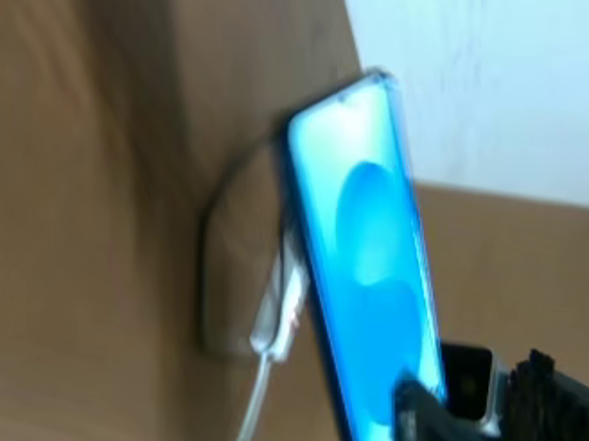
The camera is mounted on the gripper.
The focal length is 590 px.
camera depth of the point at 216,74 - 44.4 centimeters
camera depth of the point at 157,171 - 39.6 centimeters
camera depth of the point at 230,400 - 61.4 centimeters
camera depth of the point at 4,181 - 27.1 centimeters
